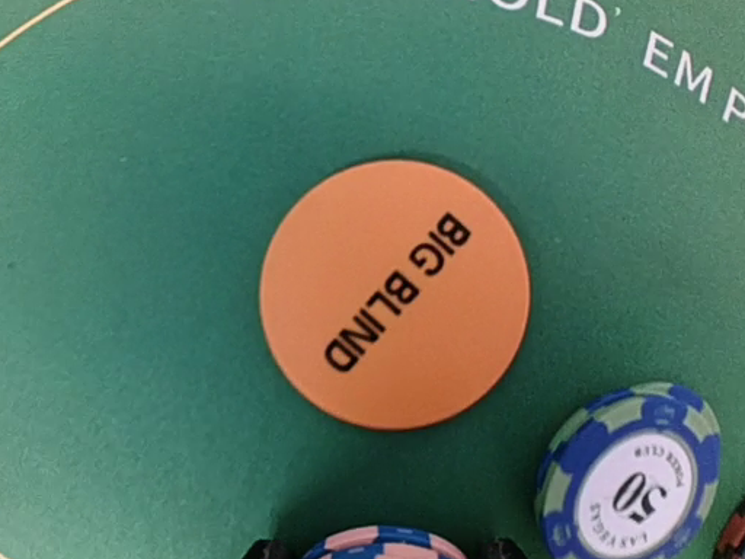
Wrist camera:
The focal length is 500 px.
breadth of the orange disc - 49 millimetres
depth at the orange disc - 88 millimetres
